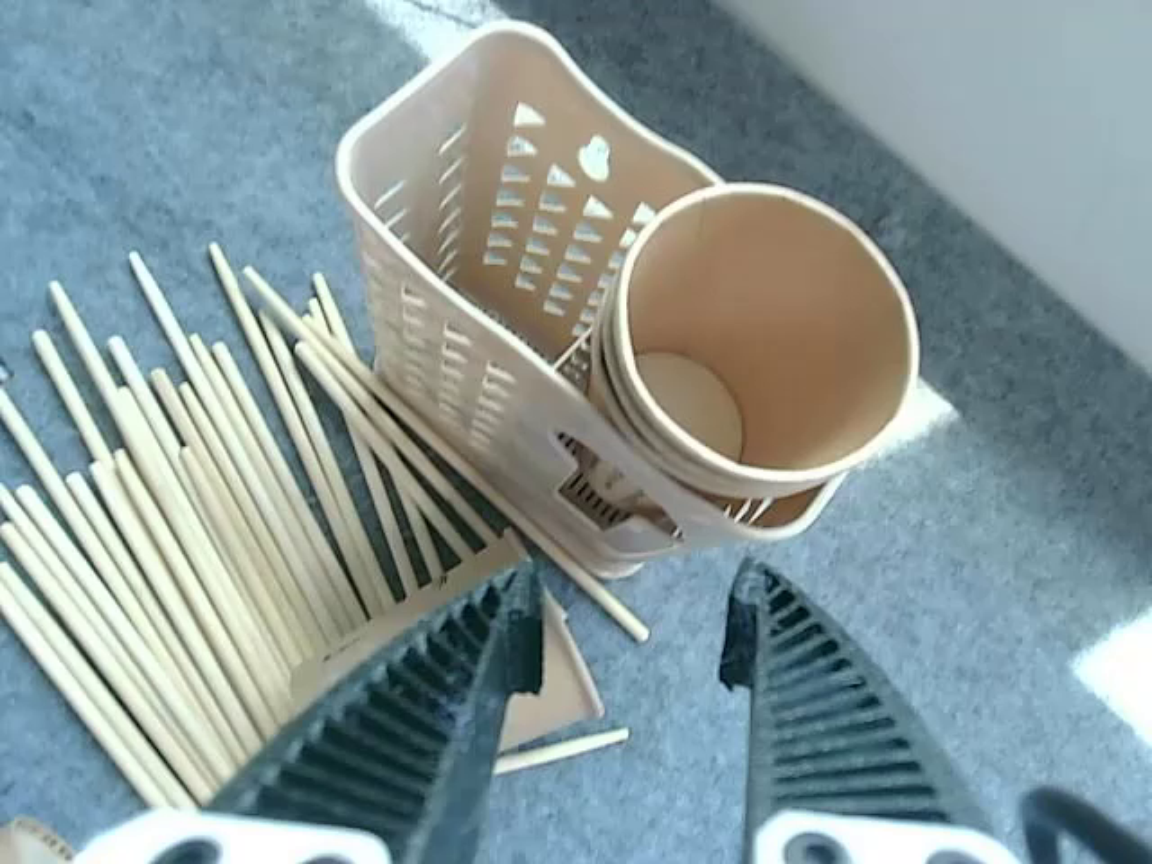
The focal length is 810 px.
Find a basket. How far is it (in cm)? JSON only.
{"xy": [501, 188], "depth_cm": 28.0}
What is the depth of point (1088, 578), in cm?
39.7
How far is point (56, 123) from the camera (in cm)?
34.2
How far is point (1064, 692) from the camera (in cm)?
37.8
